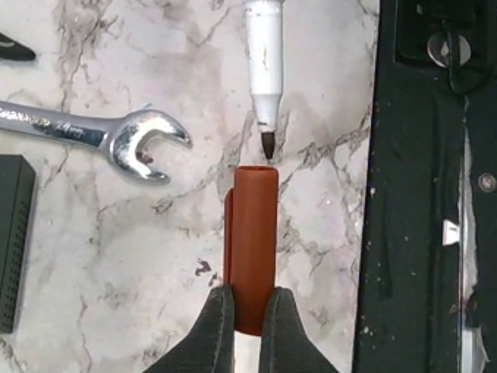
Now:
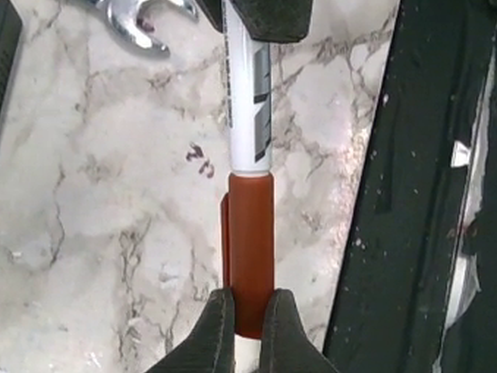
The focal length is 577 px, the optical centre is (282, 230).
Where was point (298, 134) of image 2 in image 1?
[296, 236]
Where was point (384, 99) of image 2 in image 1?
[371, 191]
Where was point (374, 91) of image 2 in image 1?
[361, 186]
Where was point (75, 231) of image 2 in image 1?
[101, 356]
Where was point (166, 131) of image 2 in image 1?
[174, 251]
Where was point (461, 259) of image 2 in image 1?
[466, 332]
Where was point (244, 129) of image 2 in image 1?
moved
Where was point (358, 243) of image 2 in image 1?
[366, 330]
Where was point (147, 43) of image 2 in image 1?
[148, 173]
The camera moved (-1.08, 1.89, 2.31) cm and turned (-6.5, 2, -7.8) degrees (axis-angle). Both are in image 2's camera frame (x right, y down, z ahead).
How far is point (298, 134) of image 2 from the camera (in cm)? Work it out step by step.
In image 1: (296, 236)
Lens distortion: small
Without the rotation = (296, 236) rotated by (6.5, -2, 7.8) degrees = (279, 171)
Shift in y = 171 - 134 = 37 px
Pixels from centre = 171 - 230 = -59 px
Depth = (focal length * move down - pixels from centre * move ahead) / shift = (577 * 1.89 - (-59) * 2.31) / 37 = (1090.53 - (-136.29)) / 37 = 1226.82 / 37 = 33.2 cm
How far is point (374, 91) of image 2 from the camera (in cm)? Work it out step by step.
In image 1: (361, 186)
Lens distortion: small
Without the rotation = (361, 186) rotated by (6.5, -2, 7.8) degrees = (351, 130)
Shift in y = 130 - 91 = 39 px
Pixels from centre = 130 - 230 = -100 px
Depth = (focal length * move down - pixels from centre * move ahead) / shift = (577 * 1.89 - (-100) * 2.31) / 39 = (1090.53 - (-231)) / 39 = 1321.53 / 39 = 33.9 cm
